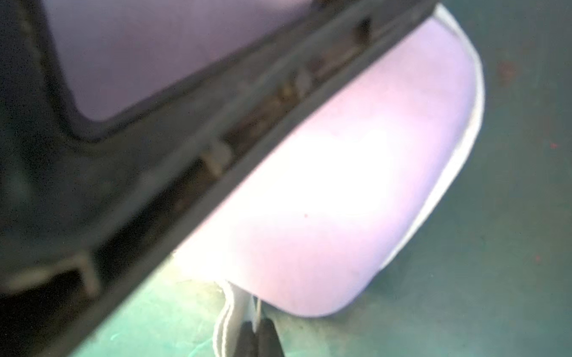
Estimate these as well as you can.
Less than 0.2 m between the lens and the soft grey pull strap at [229, 327]? Return JSON.
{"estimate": true}
closer to camera: the spot at [460, 193] or the spot at [253, 343]? Return JSON.
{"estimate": "spot at [253, 343]"}
Could you tell me how far apart the soft grey pull strap at [229, 327] and the spot at [456, 278] really are? Report lengths in metres. Return JSON.
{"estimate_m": 0.086}
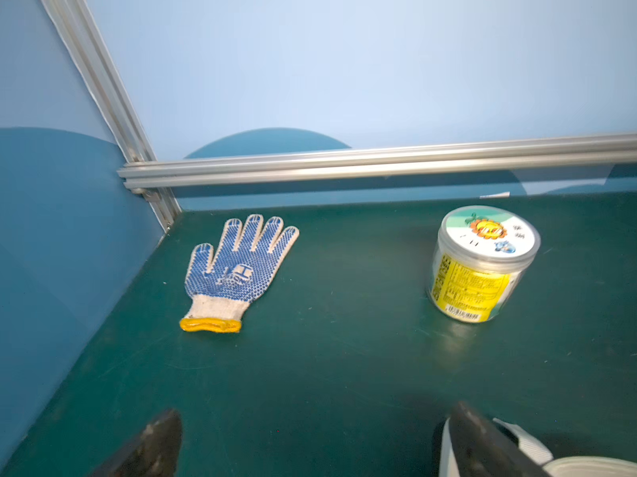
Less than 0.1 m between the lens and the blue-dotted glove at [237, 268]? Return JSON.
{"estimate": false}
closer to camera: the yellow-labelled jar at [481, 264] or the spot at [20, 190]? Return JSON.
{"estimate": "yellow-labelled jar at [481, 264]"}
Could you tell me how far apart the blue-dotted glove at [237, 268] and the spot at [100, 55] really are? Report lengths in metres. Return JSON.
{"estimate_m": 0.325}
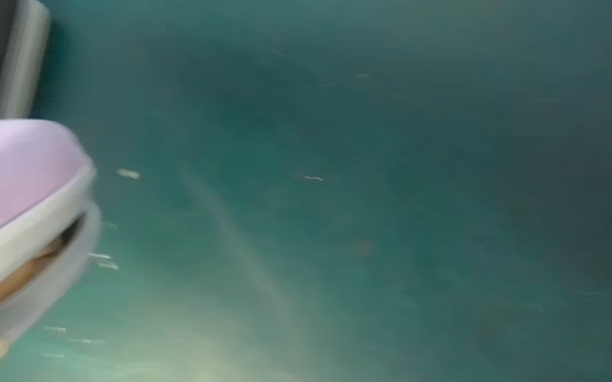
Less than 0.25 m between the lens and the slim beige-tan umbrella at [27, 279]? Return JSON.
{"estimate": true}
closer to camera: the spot at [273, 16] or the spot at [48, 224]? Return JSON.
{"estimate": "spot at [48, 224]"}
Could you tell me how far apart the spot at [582, 235] and the slim beige-tan umbrella at [27, 279] really are? Report lengths in metres. Return JSON.
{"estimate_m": 0.265}
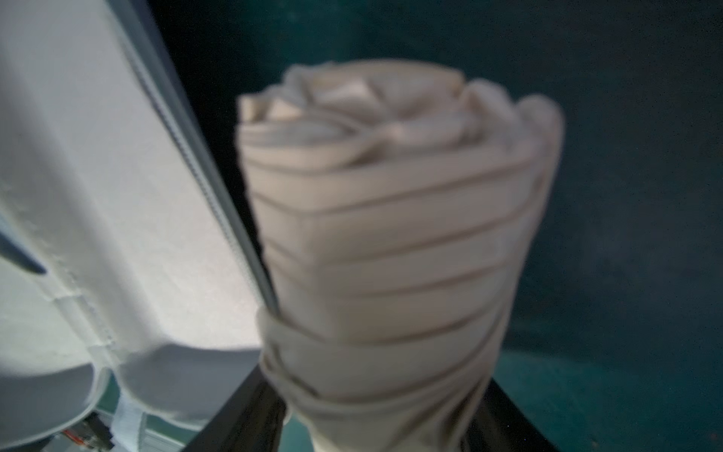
Less than 0.29 m between the lens and the spot at [124, 350]? Return JSON.
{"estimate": true}
closer to camera: the spot at [258, 355] or the spot at [118, 222]? Return JSON.
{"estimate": "spot at [118, 222]"}
Could you tell me how far apart the spot at [180, 297] and the spot at [661, 48] really are? Report lengths in metres. Return JSON.
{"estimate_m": 0.159}
